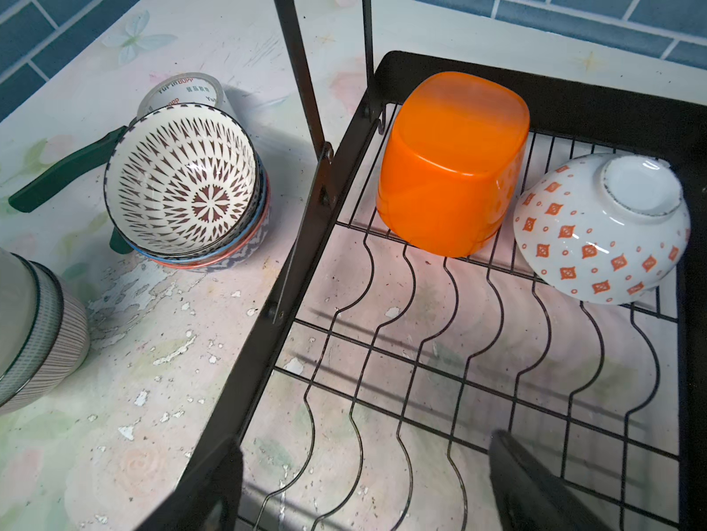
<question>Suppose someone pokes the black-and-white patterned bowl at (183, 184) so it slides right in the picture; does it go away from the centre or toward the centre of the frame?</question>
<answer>Toward the centre</answer>
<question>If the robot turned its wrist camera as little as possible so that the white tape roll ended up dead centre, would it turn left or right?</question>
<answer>Left</answer>
